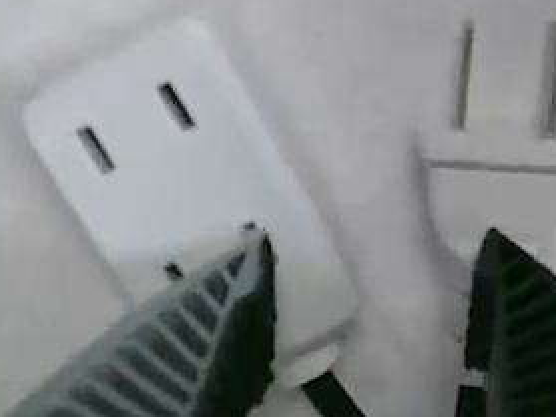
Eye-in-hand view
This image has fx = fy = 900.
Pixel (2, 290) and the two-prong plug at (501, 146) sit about 8cm from each other.
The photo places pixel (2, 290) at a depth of 15cm.
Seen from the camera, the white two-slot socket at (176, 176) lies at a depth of 13cm.
